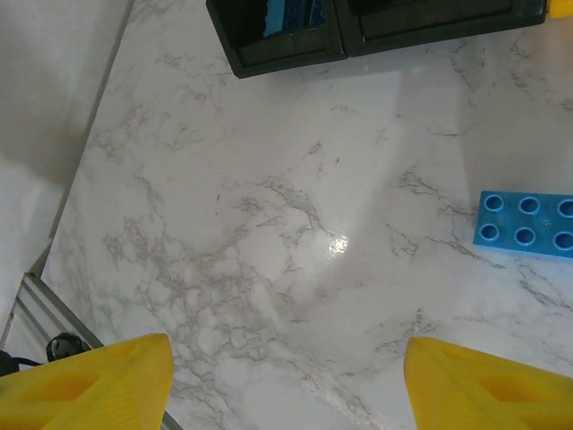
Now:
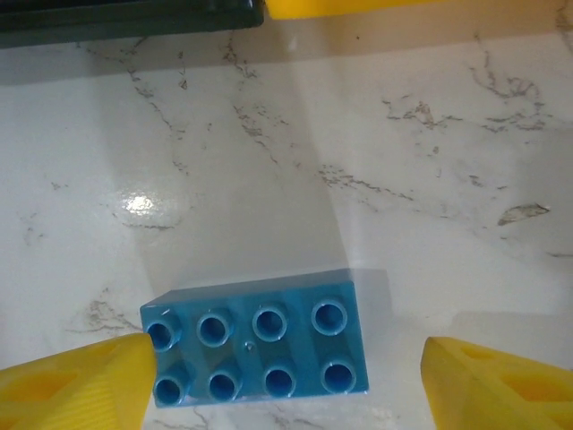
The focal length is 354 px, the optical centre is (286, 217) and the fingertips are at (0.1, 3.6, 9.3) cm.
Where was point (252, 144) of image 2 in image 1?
[518, 91]
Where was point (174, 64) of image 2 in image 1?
[478, 55]
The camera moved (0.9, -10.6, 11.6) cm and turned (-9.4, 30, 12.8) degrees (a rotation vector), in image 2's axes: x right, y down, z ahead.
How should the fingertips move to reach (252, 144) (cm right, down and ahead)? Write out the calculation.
Same point in image 1: (518, 91)
Lens distortion: small
Corrected for the turn = (518, 91) rotated by (9.4, -30, -12.8) degrees = (280, 20)
Parallax in y = 20 − 144 = -124 px
Pixels from centre = 20 − 217 = -197 px
Depth = (focal length × move down − pixels from centre × move ahead) / parallax = (354 × (-10.6) − (-197) × 11.6) / (-124) = (-3752.4 − (-2285.2)) / (-124) = -1467.2 / (-124) = 11.8 cm
Right of the camera = (x − centre x) × depth / focal length = (252 − 286) × 11.8 / 354 = -1.1 cm
Down from the camera = (y − centre y) × depth / focal length = (144 − 217) × 11.8 / 354 = -2.4 cm
From the fingertips = (right, down, depth) − fingertips = (-1.1, -2.4, 11.8) − (0.1, 3.6, 9.3) = (-1.2, -6.0, 2.5) cm
Would closing now pinch that exact spot? no
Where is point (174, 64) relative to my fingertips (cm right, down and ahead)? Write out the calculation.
Same point in image 1: (478, 55)
Lens distortion: small
Corrected for the turn = (478, 55) rotated by (9.4, -30, -12.8) degrees = (240, -18)
Parallax in y = -18 − 64 = -82 px
Pixels from centre = -18 − 217 = -235 px
Depth = (focal length × move down − pixels from centre × move ahead) / parallax = (354 × (-10.6) − (-235) × 11.6) / (-82) = (-3752.4 − (-2726)) / (-82) = -1026.4 / (-82) = 12.5 cm
Right of the camera = (x − centre x) × depth / focal length = (174 − 286) × 12.5 / 354 = -4.0 cm
Down from the camera = (y − centre y) × depth / focal length = (64 − 217) × 12.5 / 354 = -5.4 cm
From the fingertips = (right, down, depth) − fingertips = (-4.0, -5.4, 12.5) − (0.1, 3.6, 9.3) = (-4.1, -9.0, 3.2) cm
Would closing now pinch that exact spot? no
